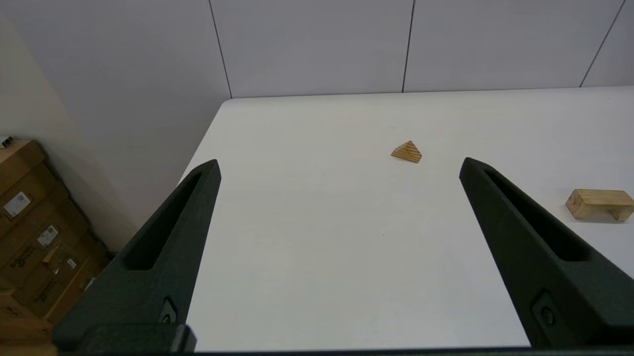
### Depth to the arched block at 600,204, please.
40.0 centimeters

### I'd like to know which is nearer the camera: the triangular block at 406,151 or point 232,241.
Point 232,241

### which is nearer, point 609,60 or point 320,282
Point 320,282

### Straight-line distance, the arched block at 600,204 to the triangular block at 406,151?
26.6 centimeters

